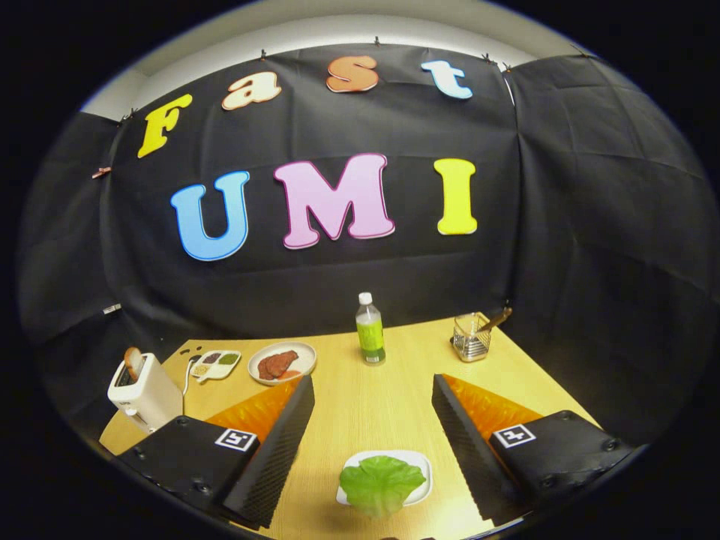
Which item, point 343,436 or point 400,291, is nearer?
point 343,436

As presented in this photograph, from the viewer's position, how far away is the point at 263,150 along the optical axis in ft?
2.374

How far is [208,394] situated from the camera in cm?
49.1

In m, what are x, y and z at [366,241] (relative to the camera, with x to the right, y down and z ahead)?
(0.021, -0.112, 0.826)

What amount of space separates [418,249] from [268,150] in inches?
26.55

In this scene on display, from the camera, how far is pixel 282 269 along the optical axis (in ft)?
2.665

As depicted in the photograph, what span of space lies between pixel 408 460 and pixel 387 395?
19.6 cm

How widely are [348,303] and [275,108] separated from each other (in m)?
0.895

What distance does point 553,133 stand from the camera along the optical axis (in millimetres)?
602

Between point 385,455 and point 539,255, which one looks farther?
point 539,255

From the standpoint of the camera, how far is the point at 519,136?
783 millimetres

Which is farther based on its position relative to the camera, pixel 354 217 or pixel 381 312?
pixel 381 312

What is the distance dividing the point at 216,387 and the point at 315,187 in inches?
30.22

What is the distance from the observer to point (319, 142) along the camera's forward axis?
0.741 metres

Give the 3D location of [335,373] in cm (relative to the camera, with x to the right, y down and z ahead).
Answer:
(-6.6, 30.4, 58.2)

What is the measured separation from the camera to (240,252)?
30.89 inches

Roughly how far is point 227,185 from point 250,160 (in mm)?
130

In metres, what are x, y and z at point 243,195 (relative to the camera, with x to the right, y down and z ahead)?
(-0.404, -0.297, 0.747)

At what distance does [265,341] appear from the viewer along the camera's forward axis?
31.02 inches

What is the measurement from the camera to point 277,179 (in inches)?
29.57

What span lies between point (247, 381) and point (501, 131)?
1410 mm

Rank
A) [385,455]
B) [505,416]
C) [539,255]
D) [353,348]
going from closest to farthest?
[505,416] → [385,455] → [353,348] → [539,255]

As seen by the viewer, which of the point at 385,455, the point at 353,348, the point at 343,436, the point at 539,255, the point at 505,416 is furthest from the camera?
the point at 539,255
